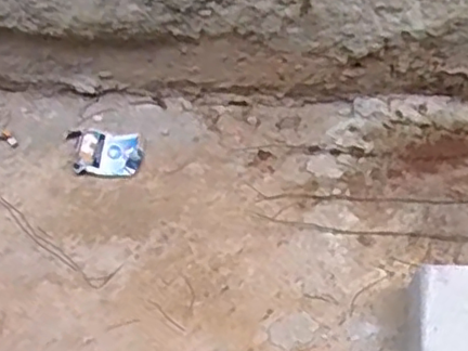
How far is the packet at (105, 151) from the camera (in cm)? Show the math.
Edge pixels: (66, 138), (143, 145)
Actual size ~ 9.4 cm
Apparent size = sqrt((143 - 66)**2 + (145 - 138)**2) = 77 px
Focal length ~ 660 px
Distance = focal length * actual size / apparent size = 660 * 9.4 / 77 = 80.6 cm
